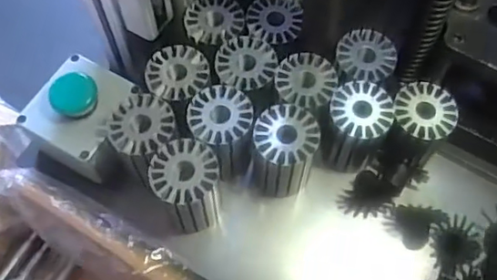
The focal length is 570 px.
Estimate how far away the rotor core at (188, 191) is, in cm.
46.4
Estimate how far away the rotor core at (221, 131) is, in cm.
48.7
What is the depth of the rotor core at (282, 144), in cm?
48.5
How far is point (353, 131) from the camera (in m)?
0.47
